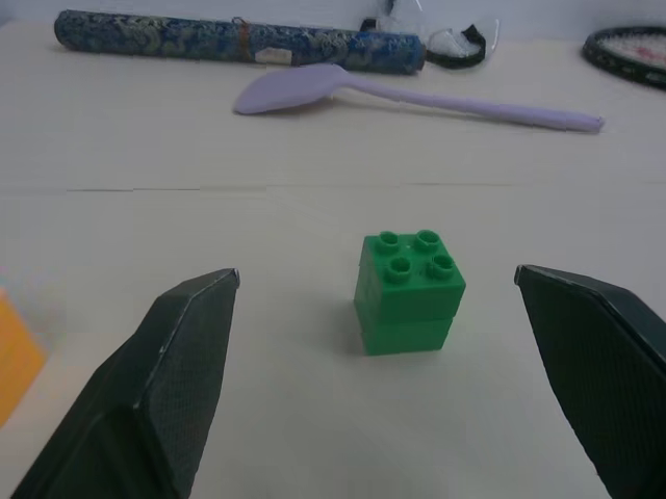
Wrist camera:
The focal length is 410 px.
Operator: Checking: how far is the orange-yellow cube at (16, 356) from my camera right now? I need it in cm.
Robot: about 13.0 cm
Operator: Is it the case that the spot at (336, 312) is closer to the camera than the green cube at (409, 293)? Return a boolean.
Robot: false
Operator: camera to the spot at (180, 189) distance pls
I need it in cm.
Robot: about 22.8 cm
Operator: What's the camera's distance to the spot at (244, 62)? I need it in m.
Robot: about 0.419 m
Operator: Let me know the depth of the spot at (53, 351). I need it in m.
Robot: about 0.145 m
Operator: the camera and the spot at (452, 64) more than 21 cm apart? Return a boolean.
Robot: true
